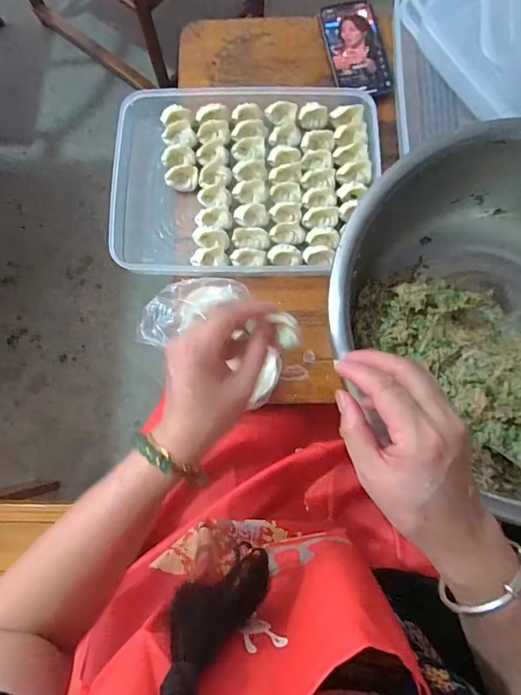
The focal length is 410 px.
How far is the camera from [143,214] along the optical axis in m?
0.570

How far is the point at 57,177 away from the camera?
1213mm

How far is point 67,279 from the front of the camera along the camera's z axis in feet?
3.619

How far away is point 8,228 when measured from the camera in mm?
1140

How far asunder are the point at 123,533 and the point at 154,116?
536mm

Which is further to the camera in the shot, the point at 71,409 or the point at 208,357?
the point at 71,409

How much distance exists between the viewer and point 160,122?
22.89 inches

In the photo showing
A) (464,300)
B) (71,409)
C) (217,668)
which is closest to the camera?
(217,668)

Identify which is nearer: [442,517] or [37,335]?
[442,517]

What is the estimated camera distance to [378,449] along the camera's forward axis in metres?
0.275

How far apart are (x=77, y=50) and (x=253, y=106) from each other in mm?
1154

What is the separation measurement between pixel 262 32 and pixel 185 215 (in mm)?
322

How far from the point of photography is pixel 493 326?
20.16 inches

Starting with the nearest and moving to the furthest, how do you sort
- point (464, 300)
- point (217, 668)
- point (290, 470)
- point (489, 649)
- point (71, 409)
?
point (217, 668)
point (489, 649)
point (464, 300)
point (290, 470)
point (71, 409)

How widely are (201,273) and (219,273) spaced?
23 mm

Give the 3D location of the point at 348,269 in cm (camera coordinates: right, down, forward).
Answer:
(8.5, -7.5, 40.2)

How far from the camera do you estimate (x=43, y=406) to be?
104.4cm

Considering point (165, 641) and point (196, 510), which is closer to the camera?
point (165, 641)

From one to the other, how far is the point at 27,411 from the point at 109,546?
0.871 meters

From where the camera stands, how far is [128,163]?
1.895 feet

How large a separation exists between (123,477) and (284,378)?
9.52 inches

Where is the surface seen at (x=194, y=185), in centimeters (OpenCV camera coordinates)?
(-8.9, -21.7, 55.9)

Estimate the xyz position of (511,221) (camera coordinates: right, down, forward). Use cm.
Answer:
(31.5, -15.8, 52.3)
